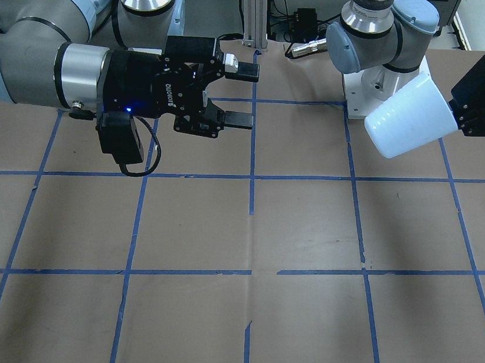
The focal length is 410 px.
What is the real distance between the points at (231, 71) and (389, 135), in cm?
18.9
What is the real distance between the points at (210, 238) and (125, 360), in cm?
28.6
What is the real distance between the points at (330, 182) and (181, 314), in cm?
44.6
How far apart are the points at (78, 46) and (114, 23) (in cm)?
52.2
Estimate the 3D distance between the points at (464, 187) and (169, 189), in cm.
69.8
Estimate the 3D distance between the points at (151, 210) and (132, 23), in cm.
41.5
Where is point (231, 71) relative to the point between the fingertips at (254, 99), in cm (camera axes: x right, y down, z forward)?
-2.2, -1.7, -5.5
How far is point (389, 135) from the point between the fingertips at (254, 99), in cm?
17.0
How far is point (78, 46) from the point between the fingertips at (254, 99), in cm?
20.6
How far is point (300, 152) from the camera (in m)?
1.009
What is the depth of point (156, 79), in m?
0.468
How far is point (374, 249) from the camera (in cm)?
89.1
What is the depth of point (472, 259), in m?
0.892
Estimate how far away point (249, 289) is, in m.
0.833
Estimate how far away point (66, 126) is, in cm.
101.7
